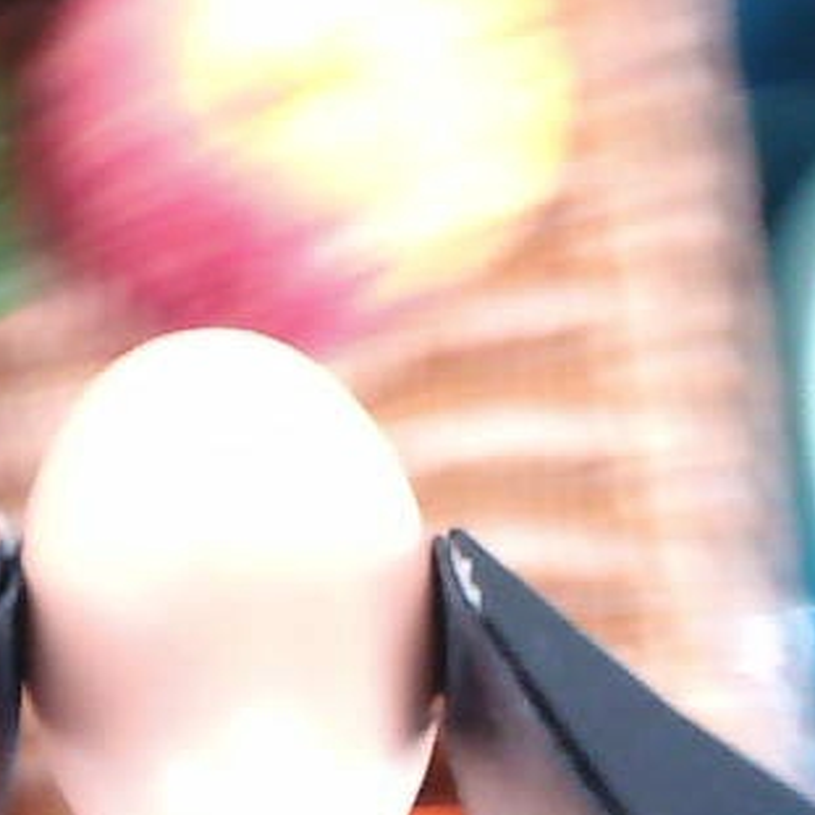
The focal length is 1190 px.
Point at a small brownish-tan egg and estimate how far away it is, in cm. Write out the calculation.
Location: (229, 564)
Edges: (32, 633), (428, 615)
Span in pixels = sqrt((428 - 32)^2 + (633 - 615)^2) = 396 px
True span: about 3.8 cm
Depth = focal length * true span / span in pixels = 1190 * 3.8 / 396 = 11.4 cm
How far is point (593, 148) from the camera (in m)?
0.191
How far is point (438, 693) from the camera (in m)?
0.118
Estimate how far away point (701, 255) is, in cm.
18.8
